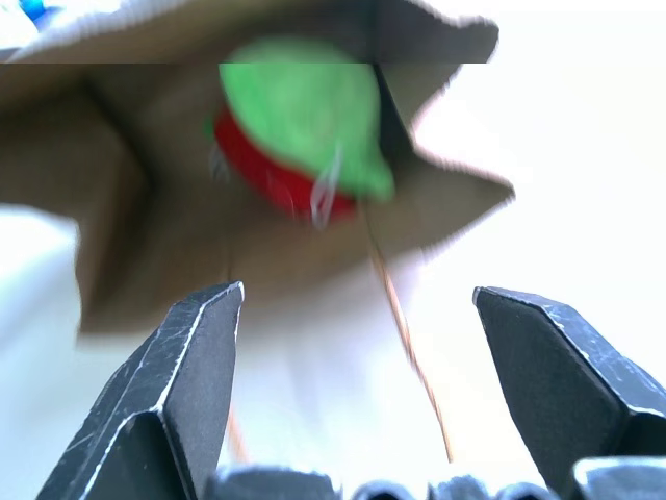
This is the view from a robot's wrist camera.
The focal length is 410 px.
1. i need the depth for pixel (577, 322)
7.1 centimeters
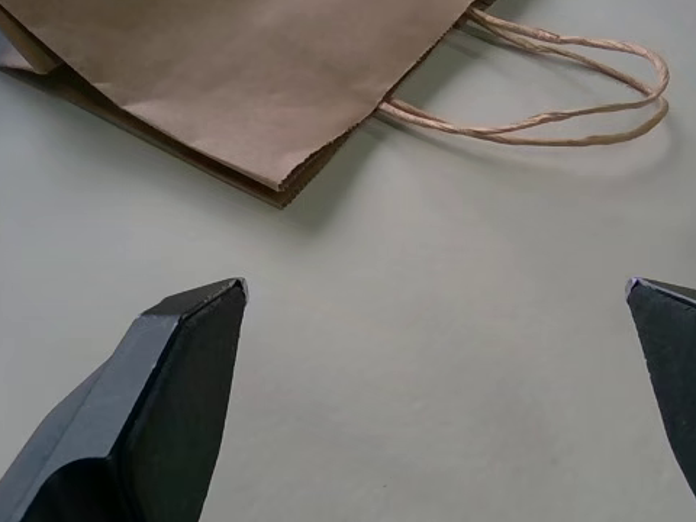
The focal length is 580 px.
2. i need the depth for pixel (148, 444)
6.5 centimeters
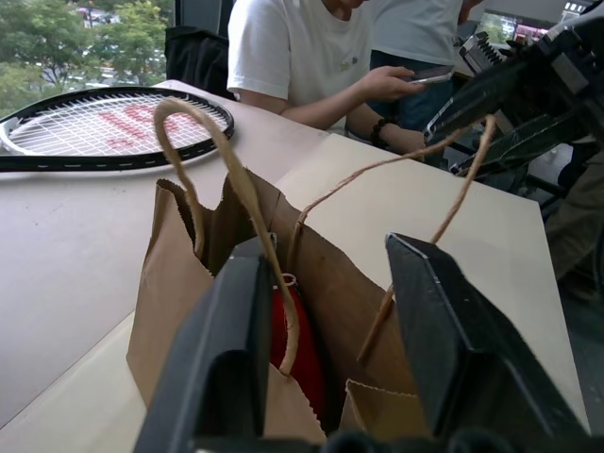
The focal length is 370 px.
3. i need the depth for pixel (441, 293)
7.3 centimeters
